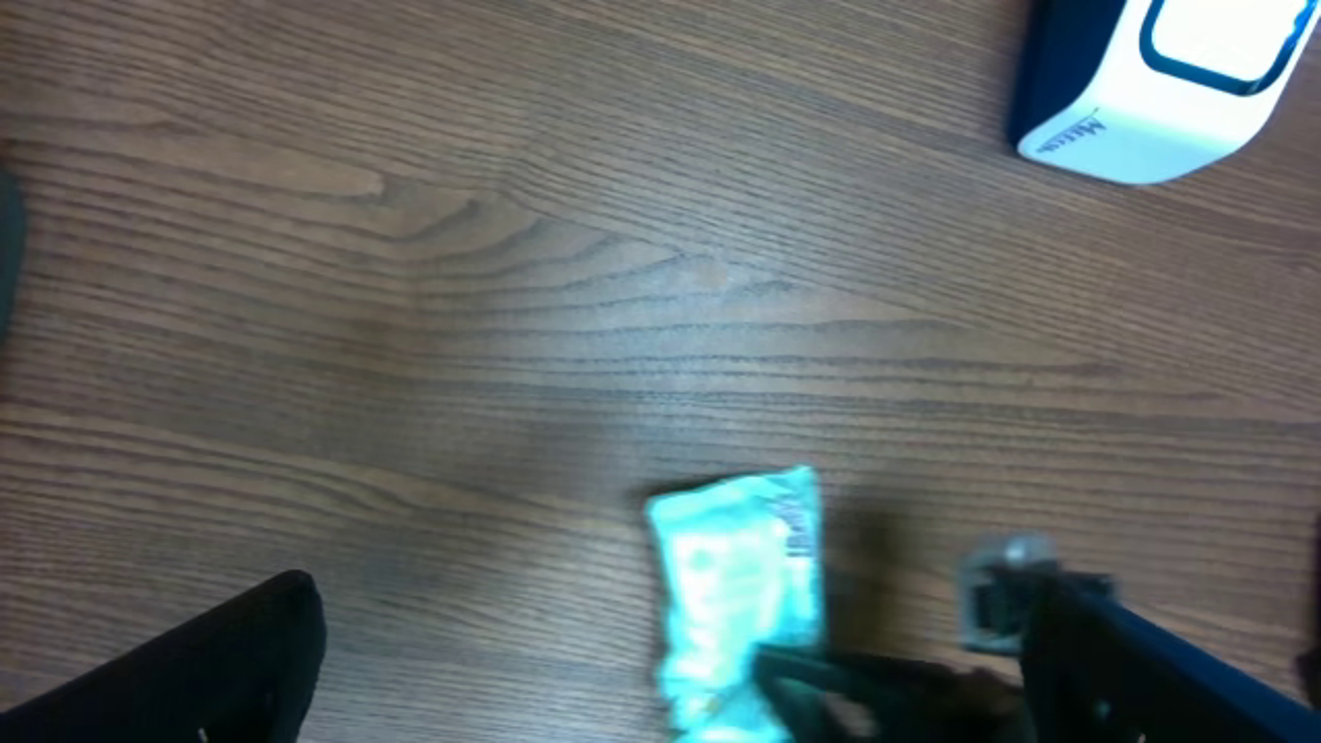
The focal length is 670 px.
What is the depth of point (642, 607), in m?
0.31
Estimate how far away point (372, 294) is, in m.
0.28
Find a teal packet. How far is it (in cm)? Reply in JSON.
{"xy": [735, 527], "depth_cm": 30.0}
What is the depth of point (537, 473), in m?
0.30
